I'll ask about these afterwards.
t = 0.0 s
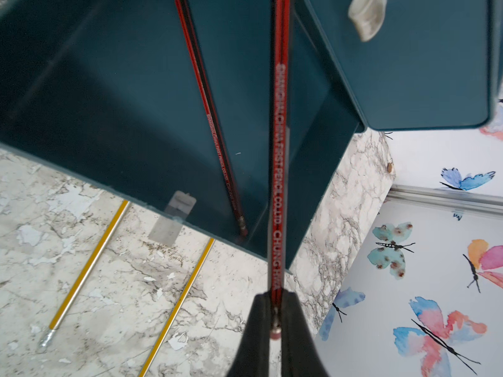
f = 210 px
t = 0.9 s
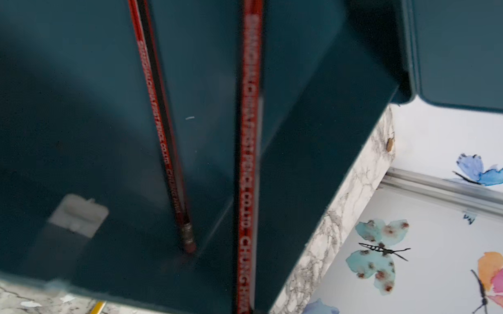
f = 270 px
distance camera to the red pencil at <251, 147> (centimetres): 8
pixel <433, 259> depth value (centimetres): 50
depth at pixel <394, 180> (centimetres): 62
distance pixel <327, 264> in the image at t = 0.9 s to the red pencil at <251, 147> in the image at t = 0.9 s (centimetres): 47
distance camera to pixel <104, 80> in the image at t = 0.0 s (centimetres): 13
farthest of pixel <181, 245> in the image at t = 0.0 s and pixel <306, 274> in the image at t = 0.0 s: pixel <306, 274> in the image at t = 0.0 s
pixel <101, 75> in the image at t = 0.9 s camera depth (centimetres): 11
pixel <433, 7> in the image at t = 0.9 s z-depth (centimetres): 10
